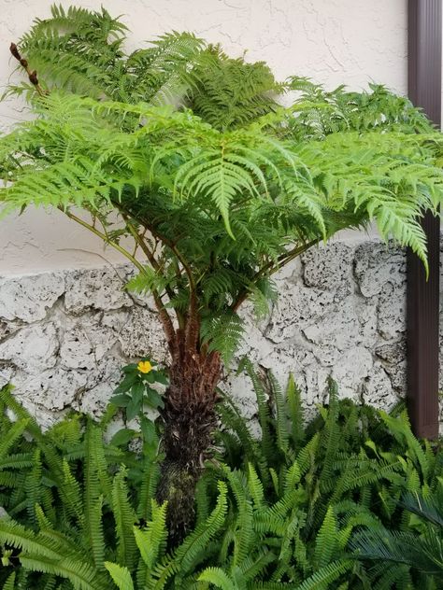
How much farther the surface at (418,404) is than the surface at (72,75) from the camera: 1.9 feet.
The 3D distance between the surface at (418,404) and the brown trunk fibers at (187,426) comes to 3.7 feet.
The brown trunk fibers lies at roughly 7.6 feet from the camera.
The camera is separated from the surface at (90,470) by 7.6 feet.
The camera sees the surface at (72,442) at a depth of 8.2 feet.
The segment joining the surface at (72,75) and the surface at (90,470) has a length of 3.8 feet.
